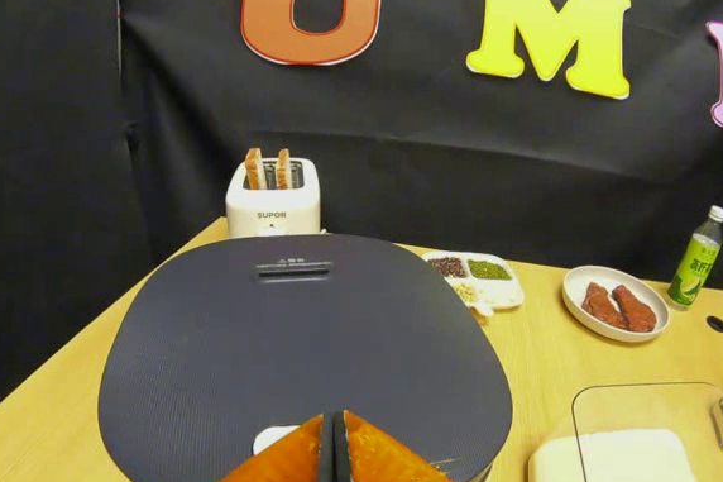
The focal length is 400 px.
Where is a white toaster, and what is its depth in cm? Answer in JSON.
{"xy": [273, 197], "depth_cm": 51.6}
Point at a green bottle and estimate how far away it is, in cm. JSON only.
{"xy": [694, 257], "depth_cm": 47.7}
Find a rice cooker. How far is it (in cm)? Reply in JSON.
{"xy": [300, 343], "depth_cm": 19.0}
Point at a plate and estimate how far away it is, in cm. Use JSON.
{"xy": [616, 302], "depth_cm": 54.0}
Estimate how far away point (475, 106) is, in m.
0.693
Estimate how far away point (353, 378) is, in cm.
17.0
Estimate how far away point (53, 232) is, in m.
0.668
